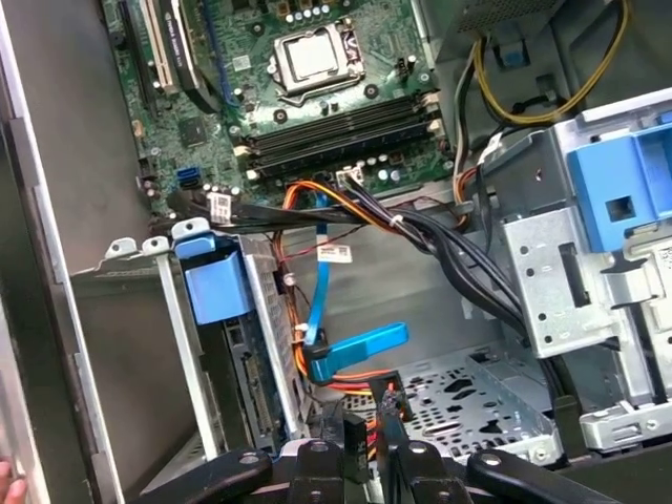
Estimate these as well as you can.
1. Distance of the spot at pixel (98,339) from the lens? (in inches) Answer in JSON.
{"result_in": 9.1}
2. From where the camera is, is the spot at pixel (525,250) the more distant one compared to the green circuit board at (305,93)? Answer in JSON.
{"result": false}
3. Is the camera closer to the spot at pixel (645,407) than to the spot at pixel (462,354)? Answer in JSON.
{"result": true}
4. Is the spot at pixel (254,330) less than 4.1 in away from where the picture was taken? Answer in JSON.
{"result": false}
